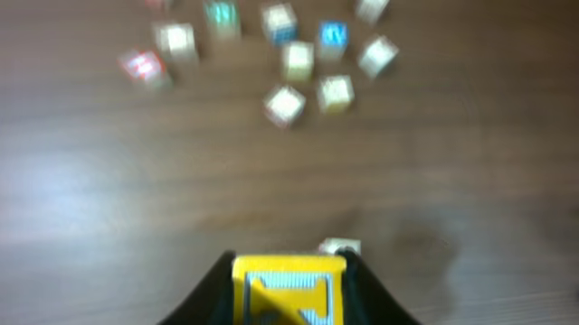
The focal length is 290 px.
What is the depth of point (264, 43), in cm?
39.5
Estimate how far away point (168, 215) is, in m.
0.33
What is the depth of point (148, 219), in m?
0.32
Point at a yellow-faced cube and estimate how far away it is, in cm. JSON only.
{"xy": [336, 89], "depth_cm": 35.3}
